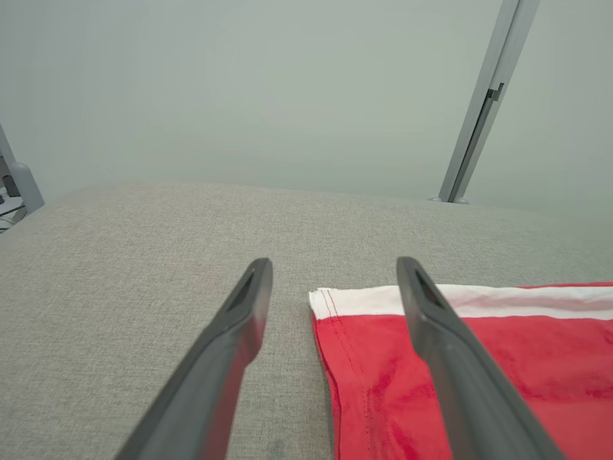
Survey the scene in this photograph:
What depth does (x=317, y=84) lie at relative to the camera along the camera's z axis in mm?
624

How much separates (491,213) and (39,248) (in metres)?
0.522

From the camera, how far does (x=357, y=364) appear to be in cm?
18.6

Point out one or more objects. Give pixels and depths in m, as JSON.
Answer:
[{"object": "garment", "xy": [572, 365], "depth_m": 0.180}]

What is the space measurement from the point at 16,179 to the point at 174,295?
774 mm

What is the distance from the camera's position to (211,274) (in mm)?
275

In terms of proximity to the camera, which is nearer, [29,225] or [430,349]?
[430,349]

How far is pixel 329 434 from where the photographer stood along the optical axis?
170mm

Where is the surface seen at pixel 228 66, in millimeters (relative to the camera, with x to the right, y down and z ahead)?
(-145, -308, 618)

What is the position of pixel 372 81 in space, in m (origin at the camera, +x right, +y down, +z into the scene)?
(0.130, -0.292, 0.613)

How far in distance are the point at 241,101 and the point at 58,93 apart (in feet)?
1.186

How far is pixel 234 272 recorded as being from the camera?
27.7 centimetres

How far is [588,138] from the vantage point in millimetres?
635

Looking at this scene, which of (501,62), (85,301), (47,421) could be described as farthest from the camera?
(501,62)

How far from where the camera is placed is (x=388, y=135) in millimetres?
669

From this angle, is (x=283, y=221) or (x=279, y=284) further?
(x=283, y=221)

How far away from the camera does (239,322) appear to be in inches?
3.12

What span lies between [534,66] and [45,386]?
835 mm
